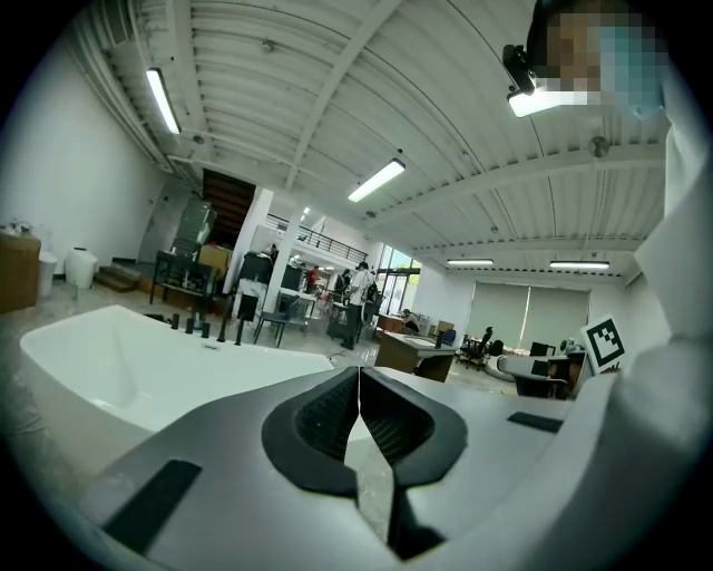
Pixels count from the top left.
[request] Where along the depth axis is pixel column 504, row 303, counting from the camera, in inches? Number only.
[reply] 164.4
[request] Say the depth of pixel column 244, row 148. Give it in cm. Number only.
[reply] 211.8
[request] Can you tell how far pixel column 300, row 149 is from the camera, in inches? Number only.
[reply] 74.3
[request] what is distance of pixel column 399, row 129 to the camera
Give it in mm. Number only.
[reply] 1432
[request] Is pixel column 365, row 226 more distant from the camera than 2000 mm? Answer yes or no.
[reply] Yes
